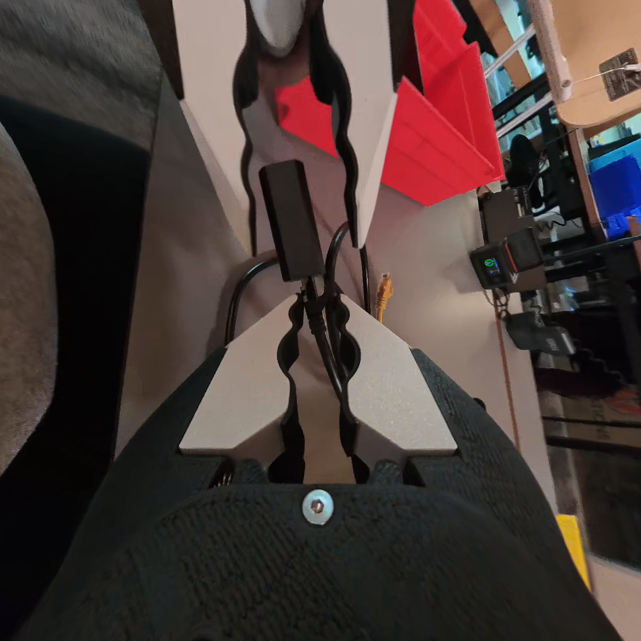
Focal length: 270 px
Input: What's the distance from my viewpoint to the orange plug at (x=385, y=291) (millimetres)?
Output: 287 mm or so.
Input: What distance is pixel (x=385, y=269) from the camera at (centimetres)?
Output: About 33 cm from the camera.
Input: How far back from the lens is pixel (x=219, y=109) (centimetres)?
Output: The depth is 11 cm.
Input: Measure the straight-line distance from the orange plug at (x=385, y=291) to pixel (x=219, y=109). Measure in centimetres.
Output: Estimated: 22 cm.
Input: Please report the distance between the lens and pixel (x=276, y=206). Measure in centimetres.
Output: Roughly 12 cm.
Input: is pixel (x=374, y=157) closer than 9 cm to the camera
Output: no
